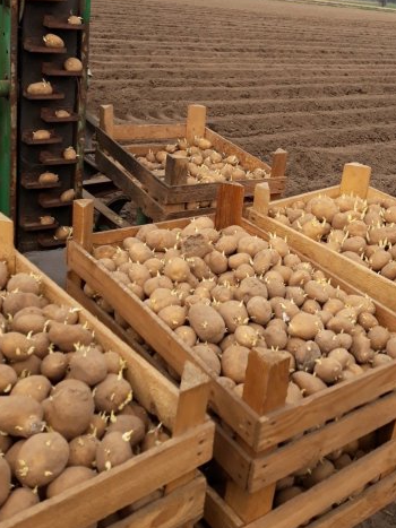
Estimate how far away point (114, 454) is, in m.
2.031
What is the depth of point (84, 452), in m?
2.057
